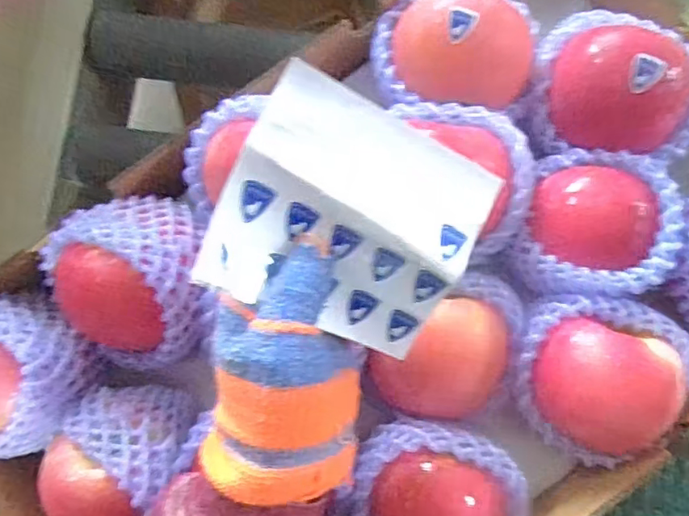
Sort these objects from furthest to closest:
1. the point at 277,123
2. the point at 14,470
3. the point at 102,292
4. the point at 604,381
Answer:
1. the point at 14,470
2. the point at 102,292
3. the point at 604,381
4. the point at 277,123

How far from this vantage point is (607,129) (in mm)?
321

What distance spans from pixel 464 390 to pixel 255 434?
132 mm

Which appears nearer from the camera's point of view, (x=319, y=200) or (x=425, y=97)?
(x=319, y=200)

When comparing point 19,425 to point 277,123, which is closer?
point 277,123

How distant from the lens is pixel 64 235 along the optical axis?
328 mm

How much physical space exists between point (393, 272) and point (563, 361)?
12.2cm

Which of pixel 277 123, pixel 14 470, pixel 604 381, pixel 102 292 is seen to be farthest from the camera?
pixel 14 470

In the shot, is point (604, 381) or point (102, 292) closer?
point (604, 381)

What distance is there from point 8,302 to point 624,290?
1.173 feet

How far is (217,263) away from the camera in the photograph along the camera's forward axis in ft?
0.75

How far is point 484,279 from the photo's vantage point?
12.53 inches

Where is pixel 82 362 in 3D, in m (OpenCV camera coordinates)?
(-0.156, 0.063, 0.348)

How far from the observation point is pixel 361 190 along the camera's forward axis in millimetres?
232

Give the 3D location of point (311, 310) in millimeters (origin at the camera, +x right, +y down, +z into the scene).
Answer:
(-13, 20, 223)

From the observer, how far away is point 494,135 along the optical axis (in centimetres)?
31.3

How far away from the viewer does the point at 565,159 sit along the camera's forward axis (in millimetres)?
333

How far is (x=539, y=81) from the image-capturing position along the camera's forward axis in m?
0.34

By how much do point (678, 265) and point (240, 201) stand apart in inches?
9.70

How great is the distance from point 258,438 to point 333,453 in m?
0.04

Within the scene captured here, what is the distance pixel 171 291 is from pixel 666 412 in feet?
0.89

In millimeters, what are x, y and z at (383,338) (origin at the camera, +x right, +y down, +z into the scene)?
(18, 36, 256)

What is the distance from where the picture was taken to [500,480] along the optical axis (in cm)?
30.3
